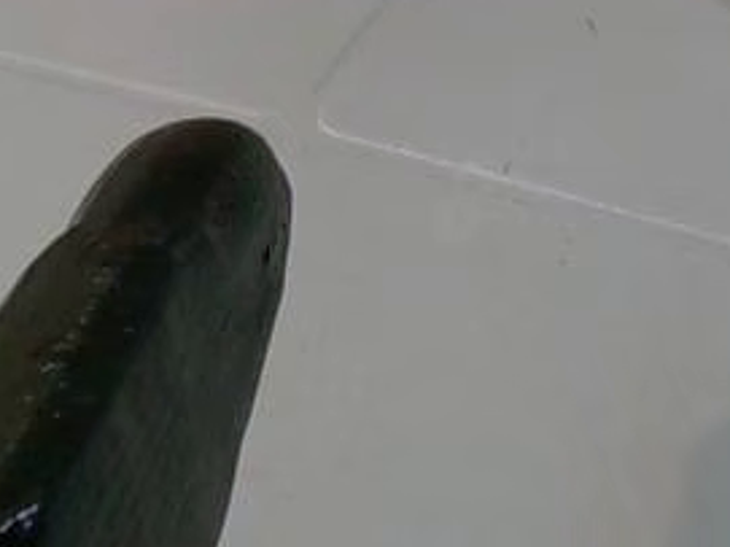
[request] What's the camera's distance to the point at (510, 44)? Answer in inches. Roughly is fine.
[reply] 10in
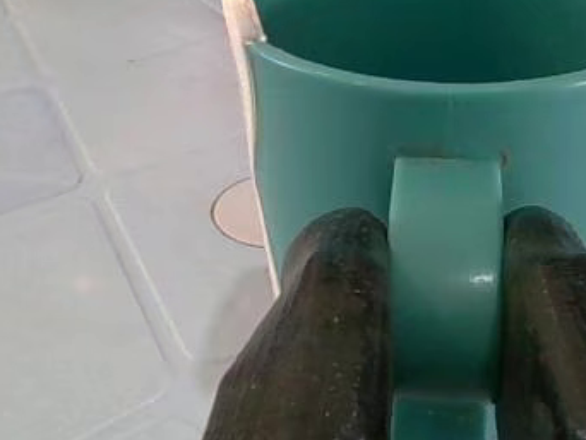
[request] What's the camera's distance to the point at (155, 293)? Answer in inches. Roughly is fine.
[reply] 8in
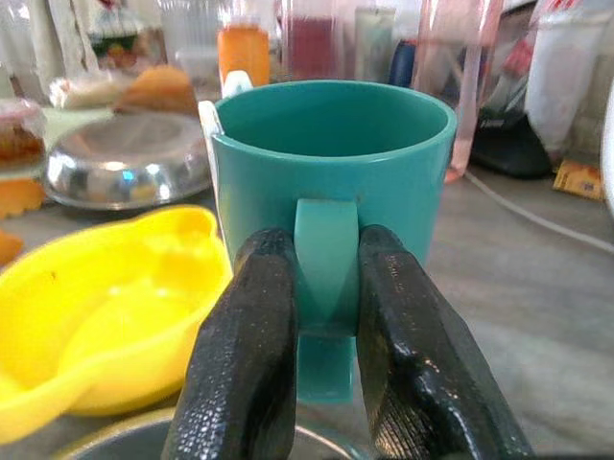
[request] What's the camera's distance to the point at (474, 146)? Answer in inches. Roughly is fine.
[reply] 17in
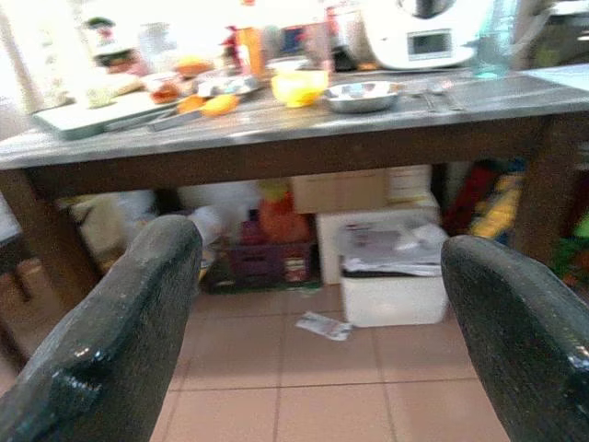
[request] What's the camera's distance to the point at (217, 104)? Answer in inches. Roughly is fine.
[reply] 30in
